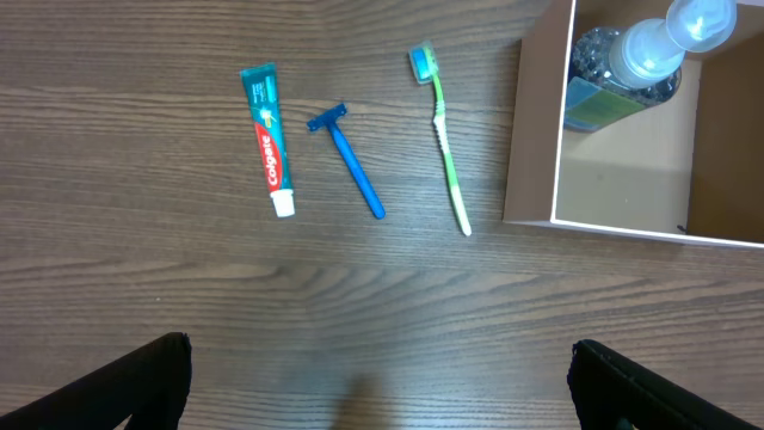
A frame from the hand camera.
- Which way would a fan aimed from the Colgate toothpaste tube at <258, 78> at the bottle at <624, 75> push the air, right or left as seen by the camera? Return JSON.
- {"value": "right"}
- When shrinking the frame from the right edge only, which survives the crop longest, the blue razor at <327, 118> or the bottle at <624, 75>? Return JSON.
- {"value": "the blue razor"}
- If the gripper sweeps from the far left of the camera view to the far right, does it pass the Colgate toothpaste tube at <258, 78> before or after passing its current position? Return JSON.
- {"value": "before"}
